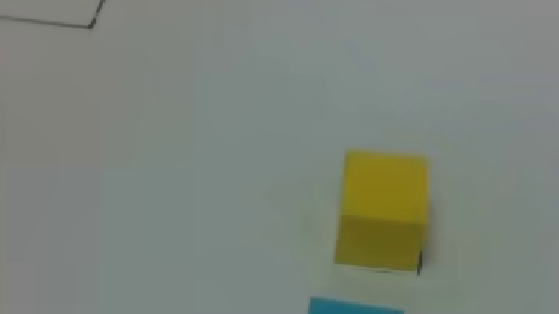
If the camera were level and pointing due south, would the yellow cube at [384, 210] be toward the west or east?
West.

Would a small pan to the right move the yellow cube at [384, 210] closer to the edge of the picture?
No.

